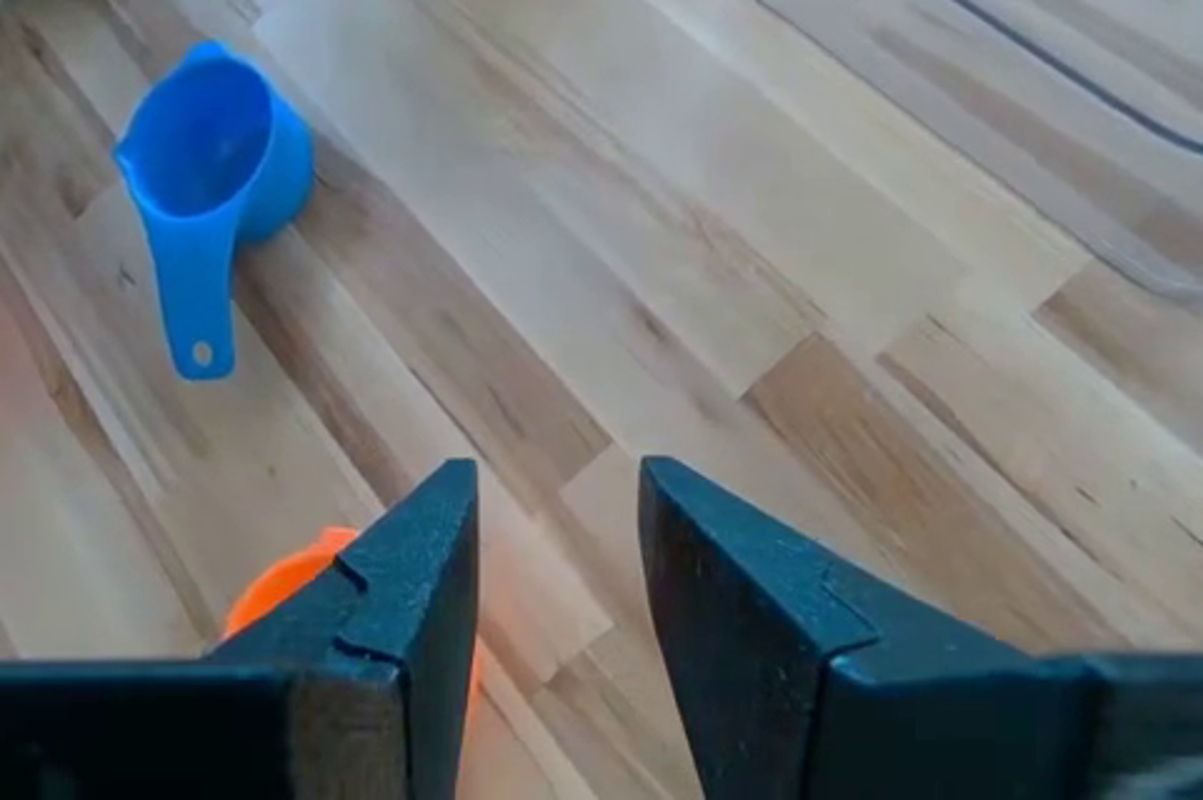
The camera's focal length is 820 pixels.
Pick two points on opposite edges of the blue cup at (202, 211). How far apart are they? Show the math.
True size: about 6.6 cm
Endpoints: (121, 176), (266, 239)
Size in pixels = sqrt((266 - 121)^2 + (239 - 176)^2) = 158 px
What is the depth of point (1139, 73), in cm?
28.1
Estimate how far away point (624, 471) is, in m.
0.306
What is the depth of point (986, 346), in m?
0.278
